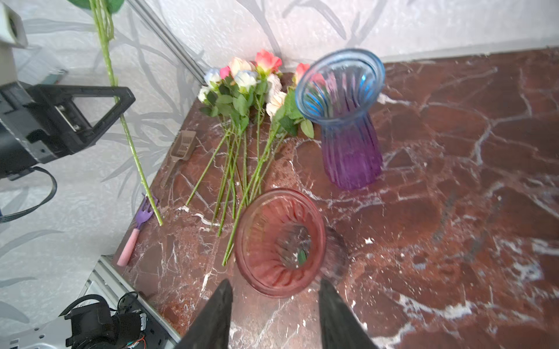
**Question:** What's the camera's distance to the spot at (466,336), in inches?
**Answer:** 10.3 inches

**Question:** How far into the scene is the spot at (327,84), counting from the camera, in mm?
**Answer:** 265 millimetres

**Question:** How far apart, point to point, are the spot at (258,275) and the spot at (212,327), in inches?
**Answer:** 5.6 inches

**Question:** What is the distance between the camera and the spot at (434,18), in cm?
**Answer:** 40.3 centimetres

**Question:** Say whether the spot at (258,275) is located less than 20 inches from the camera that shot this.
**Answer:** Yes

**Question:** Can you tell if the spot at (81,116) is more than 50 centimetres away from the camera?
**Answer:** No

